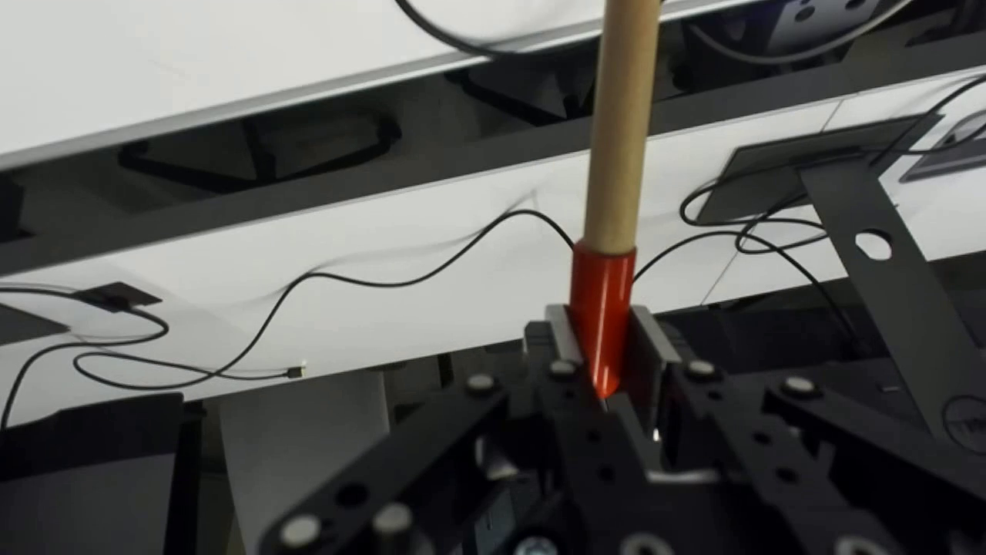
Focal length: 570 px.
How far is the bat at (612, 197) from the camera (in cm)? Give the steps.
True size ≈ 1.4 cm
Endpoints: (587, 195), (639, 200)
Apparent size = sqrt((639 - 587)^2 + (200 - 195)^2) = 52 px
Depth = focal length * true size / apparent size = 570 * 1.4 / 52 = 15.3 cm
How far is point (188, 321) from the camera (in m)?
0.84
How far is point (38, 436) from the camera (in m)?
0.72
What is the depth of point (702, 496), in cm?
9.4
